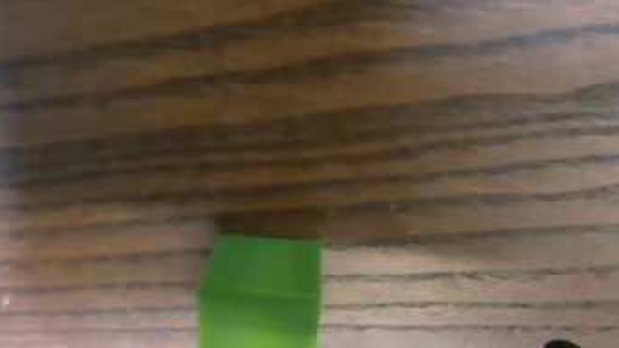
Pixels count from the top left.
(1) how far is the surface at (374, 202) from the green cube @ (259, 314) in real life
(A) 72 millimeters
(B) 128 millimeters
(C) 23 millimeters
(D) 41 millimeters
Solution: D
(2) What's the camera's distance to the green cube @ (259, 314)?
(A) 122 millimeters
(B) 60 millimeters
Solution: A
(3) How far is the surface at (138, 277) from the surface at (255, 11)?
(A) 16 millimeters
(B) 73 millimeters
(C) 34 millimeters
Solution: B
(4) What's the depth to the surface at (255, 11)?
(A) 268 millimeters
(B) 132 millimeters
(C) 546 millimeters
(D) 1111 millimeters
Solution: B
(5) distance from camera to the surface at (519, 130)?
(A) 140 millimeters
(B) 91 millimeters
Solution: A
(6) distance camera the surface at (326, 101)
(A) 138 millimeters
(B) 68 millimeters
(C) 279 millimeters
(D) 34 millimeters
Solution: A
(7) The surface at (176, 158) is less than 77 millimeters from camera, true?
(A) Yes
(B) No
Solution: B
